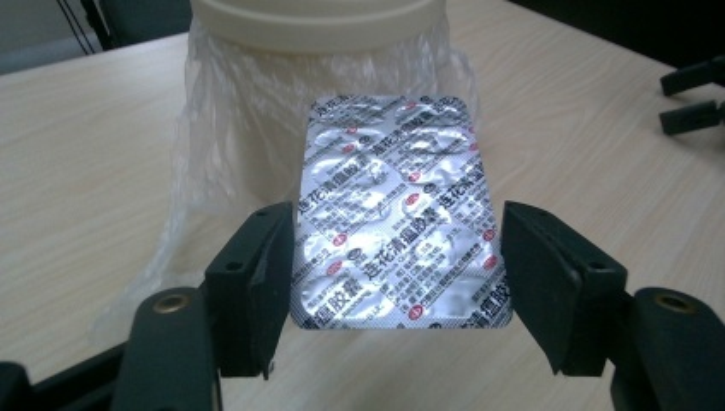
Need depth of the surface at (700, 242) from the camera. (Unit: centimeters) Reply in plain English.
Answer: Its depth is about 26.7cm.
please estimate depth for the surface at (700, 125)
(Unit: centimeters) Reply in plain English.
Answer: About 33.0cm from the camera.
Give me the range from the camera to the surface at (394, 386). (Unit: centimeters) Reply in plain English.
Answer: Maybe 18.8cm.
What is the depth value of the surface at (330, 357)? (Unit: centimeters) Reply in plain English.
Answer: Approximately 19.5cm.
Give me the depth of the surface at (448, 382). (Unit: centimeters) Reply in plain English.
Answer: About 19.1cm.
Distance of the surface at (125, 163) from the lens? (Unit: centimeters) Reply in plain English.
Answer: Looks like 27.8cm.
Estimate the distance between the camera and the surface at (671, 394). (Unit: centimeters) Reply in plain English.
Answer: The depth is 4.9cm.
